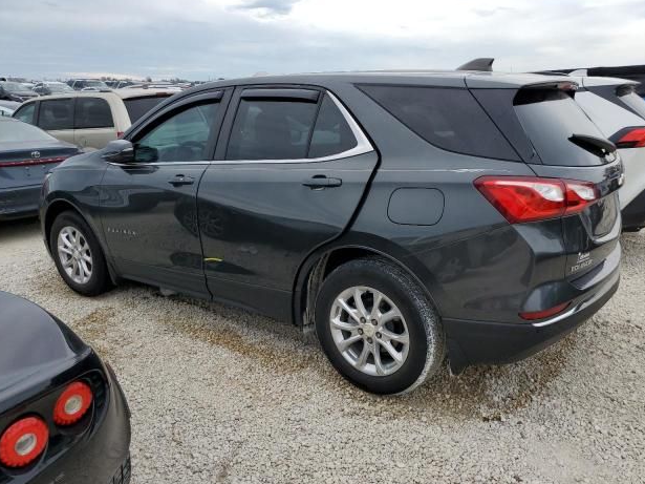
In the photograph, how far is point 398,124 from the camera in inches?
101

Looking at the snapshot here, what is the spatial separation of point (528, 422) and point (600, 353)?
92cm

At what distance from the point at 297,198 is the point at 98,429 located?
154 centimetres

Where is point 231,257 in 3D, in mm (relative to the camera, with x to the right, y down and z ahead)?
(-542, 93, 3138)

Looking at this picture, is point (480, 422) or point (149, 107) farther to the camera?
point (149, 107)

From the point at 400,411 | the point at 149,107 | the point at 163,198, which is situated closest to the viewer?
the point at 400,411

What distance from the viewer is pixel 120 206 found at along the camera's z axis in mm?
3723

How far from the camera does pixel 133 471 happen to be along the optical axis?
232 cm

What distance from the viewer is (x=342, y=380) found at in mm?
2959

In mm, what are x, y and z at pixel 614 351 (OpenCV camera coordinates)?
(1753, 656, 3165)

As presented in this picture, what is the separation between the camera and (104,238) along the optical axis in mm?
3920

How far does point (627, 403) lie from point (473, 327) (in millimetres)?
1005

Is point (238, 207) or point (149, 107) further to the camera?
point (149, 107)

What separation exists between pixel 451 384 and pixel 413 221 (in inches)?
40.6

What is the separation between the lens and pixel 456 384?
2876 millimetres

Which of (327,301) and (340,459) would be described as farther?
(327,301)

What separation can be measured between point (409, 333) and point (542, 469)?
794 mm

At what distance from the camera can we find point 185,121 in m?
3.53

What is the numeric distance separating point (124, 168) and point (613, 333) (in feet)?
11.4

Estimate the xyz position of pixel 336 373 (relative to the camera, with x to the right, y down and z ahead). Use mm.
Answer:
(79, 754, 3035)

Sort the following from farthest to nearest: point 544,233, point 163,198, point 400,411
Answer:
point 163,198 → point 400,411 → point 544,233

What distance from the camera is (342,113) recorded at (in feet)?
8.98

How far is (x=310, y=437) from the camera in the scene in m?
2.50
